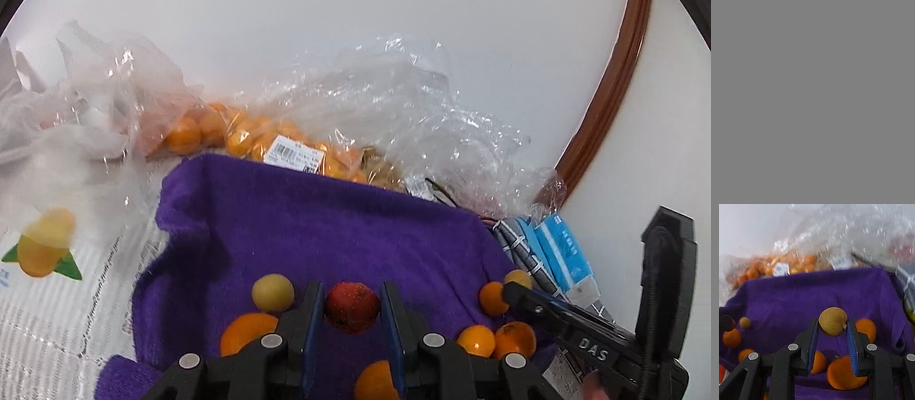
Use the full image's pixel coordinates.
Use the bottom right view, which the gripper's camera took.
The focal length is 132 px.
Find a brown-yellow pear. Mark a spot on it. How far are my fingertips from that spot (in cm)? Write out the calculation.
Where the fingertips would meet: pixel (833, 325), depth ≈ 12.9 cm
Brown-yellow pear: pixel (833, 321), depth ≈ 11.1 cm
Ahead = object depth - fingertip depth = 11.1 - 12.9 = -1.8 cm
Right of the fingertips ≈ 0.0 cm
Down from the fingertips ≈ -0.8 cm
Straight-line distance = sqrt(ahead^2 + right^2 + down^2) = sqrt((-1.8)^2 + 0.0^2 + (-0.8)^2) = 2.0 cm
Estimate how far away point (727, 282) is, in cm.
28.9
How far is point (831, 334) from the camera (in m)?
0.11
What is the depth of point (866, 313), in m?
0.20
